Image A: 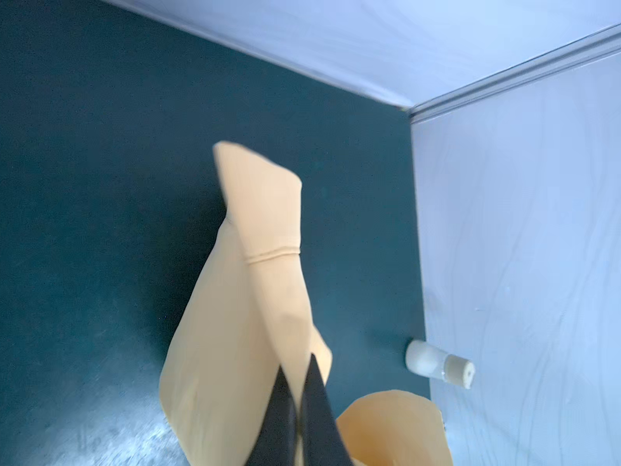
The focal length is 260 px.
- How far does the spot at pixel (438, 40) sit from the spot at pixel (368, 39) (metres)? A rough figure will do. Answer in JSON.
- {"value_m": 0.11}
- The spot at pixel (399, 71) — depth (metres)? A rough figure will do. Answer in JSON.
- {"value_m": 0.45}
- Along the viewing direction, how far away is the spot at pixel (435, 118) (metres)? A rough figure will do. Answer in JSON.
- {"value_m": 0.60}
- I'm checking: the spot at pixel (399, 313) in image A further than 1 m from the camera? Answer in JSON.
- {"value": false}
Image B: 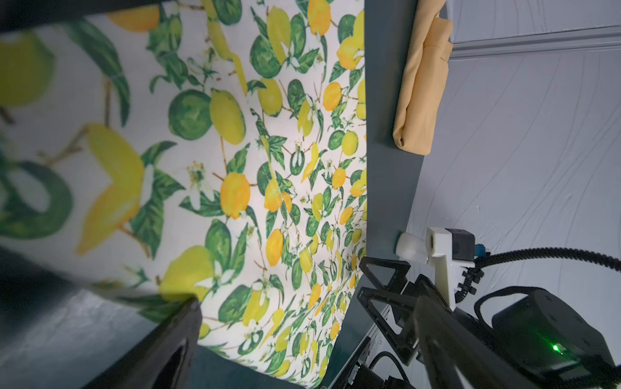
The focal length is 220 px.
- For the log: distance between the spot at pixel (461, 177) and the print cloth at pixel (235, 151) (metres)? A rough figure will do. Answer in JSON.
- {"value_m": 0.64}
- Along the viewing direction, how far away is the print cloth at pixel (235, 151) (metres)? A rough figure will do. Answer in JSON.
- {"value_m": 0.11}
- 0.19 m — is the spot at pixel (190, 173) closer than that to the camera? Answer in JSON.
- {"value": true}
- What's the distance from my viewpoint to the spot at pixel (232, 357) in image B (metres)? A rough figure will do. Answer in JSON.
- {"value_m": 0.13}
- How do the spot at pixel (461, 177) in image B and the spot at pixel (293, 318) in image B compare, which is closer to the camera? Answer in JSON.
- {"value": "spot at pixel (293, 318) in image B"}
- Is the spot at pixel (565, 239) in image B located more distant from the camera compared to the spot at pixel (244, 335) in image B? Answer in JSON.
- {"value": true}
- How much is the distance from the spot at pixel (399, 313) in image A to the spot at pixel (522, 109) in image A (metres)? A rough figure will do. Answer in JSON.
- {"value_m": 0.43}
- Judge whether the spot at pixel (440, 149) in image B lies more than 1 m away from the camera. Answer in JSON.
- {"value": false}
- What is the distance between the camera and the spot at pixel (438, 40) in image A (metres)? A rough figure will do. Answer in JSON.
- {"value_m": 0.39}
